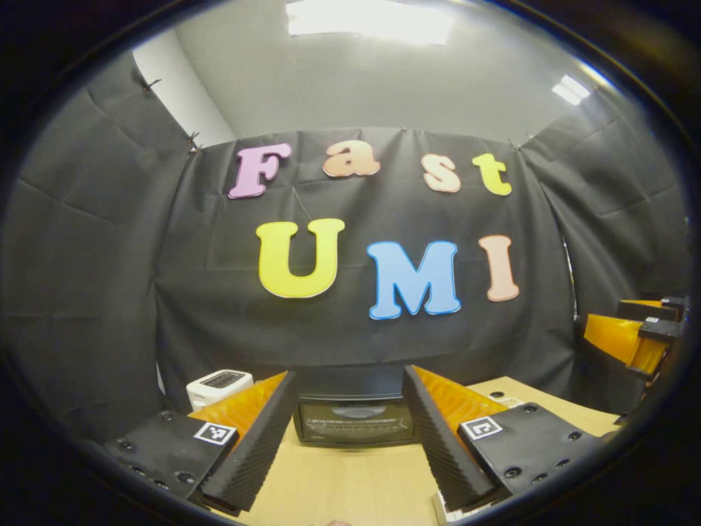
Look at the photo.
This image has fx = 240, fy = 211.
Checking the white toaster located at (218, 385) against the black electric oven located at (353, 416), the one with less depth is the black electric oven.
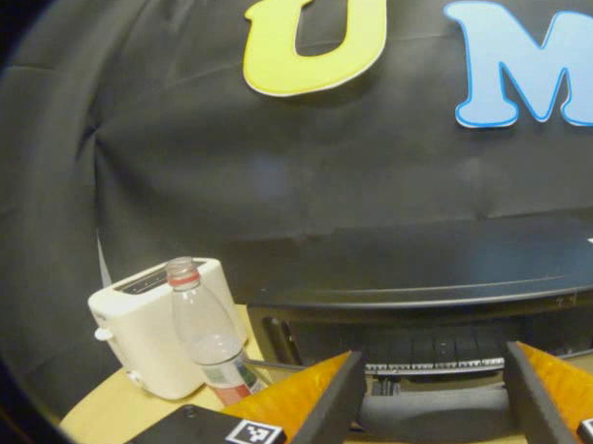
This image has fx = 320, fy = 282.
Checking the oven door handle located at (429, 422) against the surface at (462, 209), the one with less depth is the oven door handle located at (429, 422).
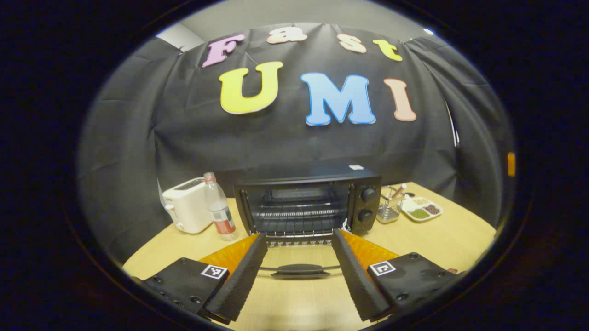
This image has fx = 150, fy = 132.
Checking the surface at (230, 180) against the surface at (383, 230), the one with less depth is the surface at (383, 230).
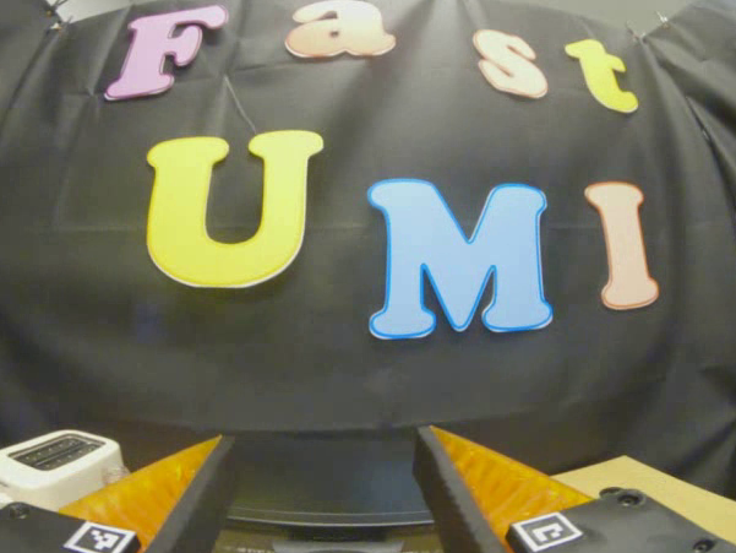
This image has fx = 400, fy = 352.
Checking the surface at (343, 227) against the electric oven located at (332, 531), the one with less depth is the electric oven located at (332, 531).
